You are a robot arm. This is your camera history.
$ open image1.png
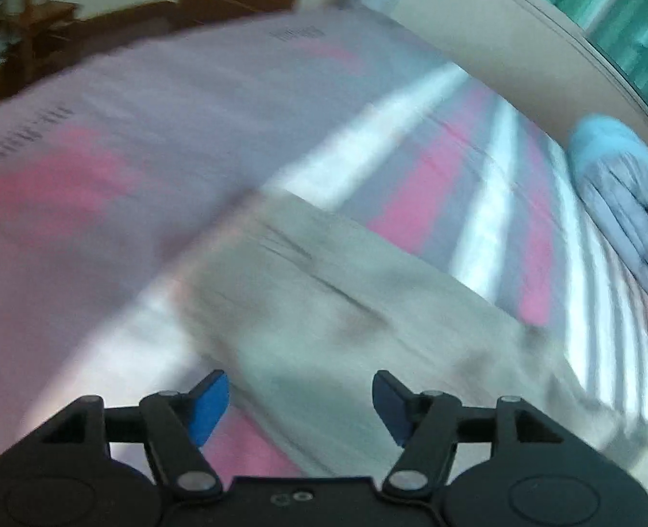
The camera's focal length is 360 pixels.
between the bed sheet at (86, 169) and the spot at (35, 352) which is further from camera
the bed sheet at (86, 169)
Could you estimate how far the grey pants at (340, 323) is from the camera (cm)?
27.3 centimeters
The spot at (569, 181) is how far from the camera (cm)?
82.5 centimeters
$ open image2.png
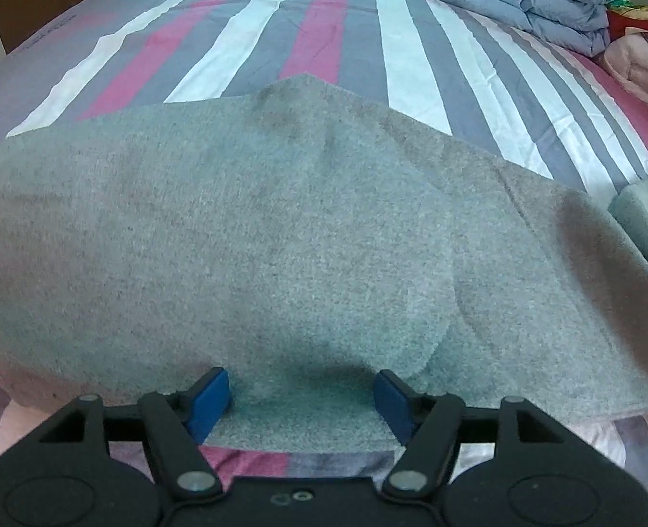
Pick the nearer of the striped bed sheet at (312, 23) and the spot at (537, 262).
the spot at (537, 262)
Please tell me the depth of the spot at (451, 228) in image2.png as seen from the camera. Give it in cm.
21.7 centimeters
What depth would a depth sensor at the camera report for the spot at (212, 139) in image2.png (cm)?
23.6 centimeters
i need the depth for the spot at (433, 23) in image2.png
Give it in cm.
48.6 centimeters
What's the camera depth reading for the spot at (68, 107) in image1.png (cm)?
30.1 centimeters
